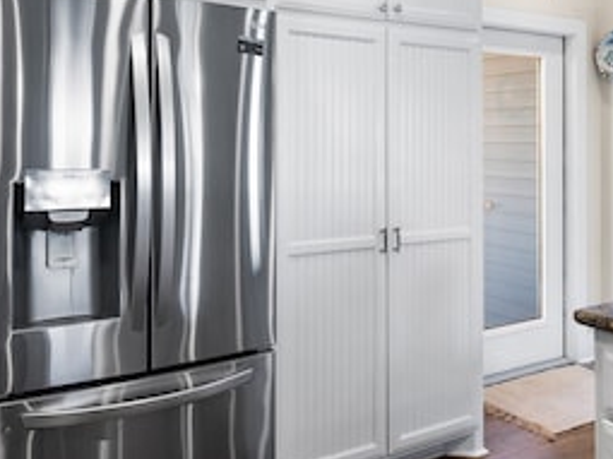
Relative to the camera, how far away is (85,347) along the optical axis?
80.7 inches

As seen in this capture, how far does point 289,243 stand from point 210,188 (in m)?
0.55

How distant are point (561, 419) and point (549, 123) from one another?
5.55 ft

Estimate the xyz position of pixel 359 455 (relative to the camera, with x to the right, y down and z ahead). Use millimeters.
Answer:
(207, 836, 2918)

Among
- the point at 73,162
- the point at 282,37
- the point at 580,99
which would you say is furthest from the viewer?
the point at 580,99

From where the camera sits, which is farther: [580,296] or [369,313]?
[580,296]

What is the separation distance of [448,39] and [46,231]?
175 cm

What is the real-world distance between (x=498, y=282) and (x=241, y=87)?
2.61 m

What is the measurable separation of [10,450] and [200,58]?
3.73ft

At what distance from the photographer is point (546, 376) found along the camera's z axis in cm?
429

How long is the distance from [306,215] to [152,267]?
723 mm

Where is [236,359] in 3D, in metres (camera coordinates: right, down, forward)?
(-0.20, 0.38, 2.30)

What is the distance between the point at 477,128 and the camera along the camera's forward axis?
3.05 m

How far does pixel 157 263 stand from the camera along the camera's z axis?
212 cm

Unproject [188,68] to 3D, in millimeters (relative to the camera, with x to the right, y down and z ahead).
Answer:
(-334, -465, 2093)

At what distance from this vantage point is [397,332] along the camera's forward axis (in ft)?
9.66

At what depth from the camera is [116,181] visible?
203 centimetres

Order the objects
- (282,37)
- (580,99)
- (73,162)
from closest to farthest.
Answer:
1. (73,162)
2. (282,37)
3. (580,99)

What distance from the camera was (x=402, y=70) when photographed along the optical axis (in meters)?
2.81

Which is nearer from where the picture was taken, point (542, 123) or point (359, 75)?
point (359, 75)

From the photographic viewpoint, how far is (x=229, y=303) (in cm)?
225

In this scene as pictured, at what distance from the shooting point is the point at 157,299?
2127 mm

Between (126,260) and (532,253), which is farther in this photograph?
(532,253)
